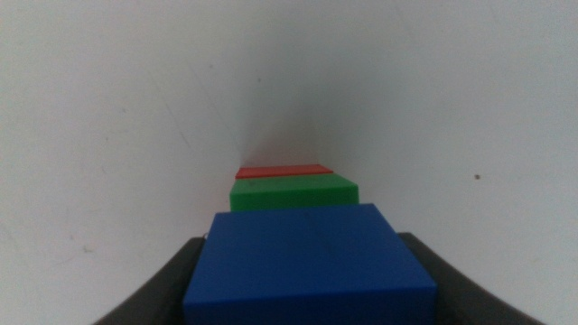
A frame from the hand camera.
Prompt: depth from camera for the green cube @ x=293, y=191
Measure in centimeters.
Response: Approximately 16.0 cm

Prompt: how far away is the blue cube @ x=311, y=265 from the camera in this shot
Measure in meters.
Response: Approximately 0.124 m

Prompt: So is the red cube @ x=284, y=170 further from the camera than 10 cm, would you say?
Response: Yes

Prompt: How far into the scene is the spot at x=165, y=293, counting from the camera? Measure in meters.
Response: Approximately 0.086 m

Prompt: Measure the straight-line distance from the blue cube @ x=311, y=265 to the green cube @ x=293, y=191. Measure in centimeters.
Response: Approximately 4.1 cm

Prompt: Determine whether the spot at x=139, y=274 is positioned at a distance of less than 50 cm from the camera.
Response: Yes

